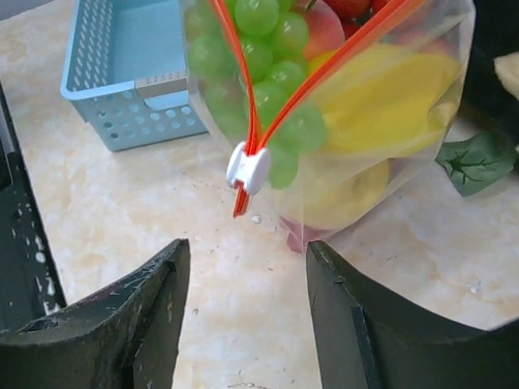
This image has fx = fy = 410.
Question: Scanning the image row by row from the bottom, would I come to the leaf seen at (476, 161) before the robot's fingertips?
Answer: no

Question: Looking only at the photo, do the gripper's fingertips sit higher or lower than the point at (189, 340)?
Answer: higher

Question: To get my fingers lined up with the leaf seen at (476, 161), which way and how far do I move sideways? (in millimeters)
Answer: right 192 millimeters

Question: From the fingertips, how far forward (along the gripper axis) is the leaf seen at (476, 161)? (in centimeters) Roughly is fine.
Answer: roughly 17 centimeters

